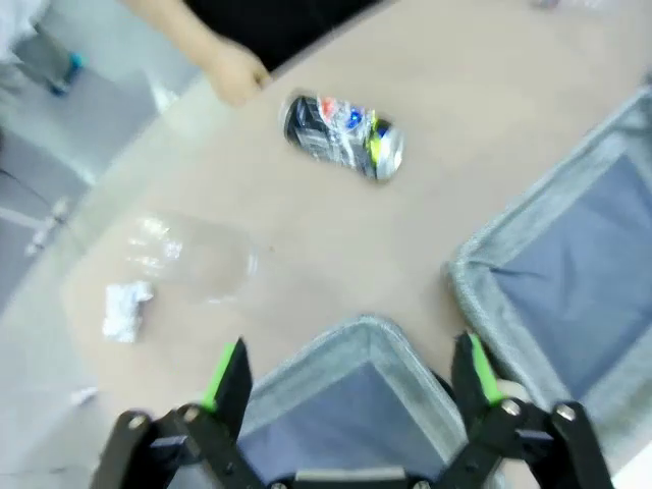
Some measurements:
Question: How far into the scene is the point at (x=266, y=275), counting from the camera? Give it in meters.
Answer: Around 0.373 m

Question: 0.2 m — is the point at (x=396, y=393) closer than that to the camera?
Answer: No

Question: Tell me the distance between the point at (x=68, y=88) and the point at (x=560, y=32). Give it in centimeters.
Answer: Around 261.6 cm

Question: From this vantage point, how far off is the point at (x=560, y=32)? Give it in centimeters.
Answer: Around 33.2 cm

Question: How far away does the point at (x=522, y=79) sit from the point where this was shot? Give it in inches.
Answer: Around 13.3 in

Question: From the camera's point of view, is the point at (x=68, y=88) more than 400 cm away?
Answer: No

